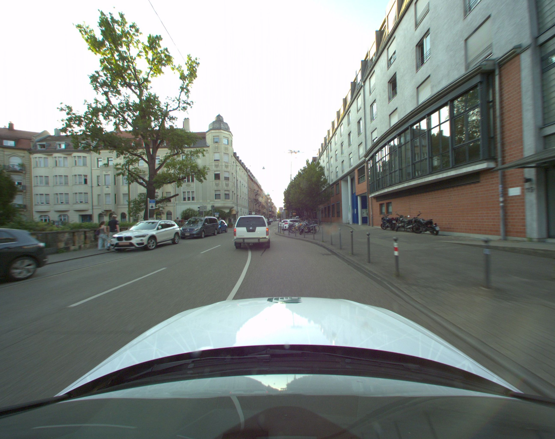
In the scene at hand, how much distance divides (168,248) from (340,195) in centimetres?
2707

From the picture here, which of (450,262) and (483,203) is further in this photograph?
(483,203)

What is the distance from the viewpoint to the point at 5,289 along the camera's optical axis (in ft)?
16.3

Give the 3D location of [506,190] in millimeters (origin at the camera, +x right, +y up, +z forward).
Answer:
(9165, 1099, 8437)

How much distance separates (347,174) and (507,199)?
70.9 feet

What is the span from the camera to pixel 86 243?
11502 mm

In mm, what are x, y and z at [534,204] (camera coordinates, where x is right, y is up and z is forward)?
(9161, 498, 7516)

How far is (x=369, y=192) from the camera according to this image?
21977mm

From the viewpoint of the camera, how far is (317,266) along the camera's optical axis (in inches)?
269

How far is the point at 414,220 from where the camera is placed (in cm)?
1302

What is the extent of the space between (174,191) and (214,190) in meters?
8.11

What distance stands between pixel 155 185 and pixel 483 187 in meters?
26.9

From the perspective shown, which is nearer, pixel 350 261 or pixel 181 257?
pixel 350 261

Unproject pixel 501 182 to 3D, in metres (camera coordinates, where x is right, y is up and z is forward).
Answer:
(9.02, 1.45, 8.51)

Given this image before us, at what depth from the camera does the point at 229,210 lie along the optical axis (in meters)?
41.1

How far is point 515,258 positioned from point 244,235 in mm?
9309

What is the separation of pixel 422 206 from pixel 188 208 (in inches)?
1488

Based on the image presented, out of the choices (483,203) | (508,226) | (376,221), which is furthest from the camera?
(376,221)

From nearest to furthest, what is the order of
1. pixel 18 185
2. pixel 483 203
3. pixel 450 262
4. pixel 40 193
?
pixel 450 262 < pixel 483 203 < pixel 18 185 < pixel 40 193

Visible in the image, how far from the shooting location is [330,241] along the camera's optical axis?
1264 centimetres

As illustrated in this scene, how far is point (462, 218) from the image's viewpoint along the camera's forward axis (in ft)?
34.7

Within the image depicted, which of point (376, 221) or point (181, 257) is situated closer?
point (181, 257)

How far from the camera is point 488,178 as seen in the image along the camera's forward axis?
361 inches
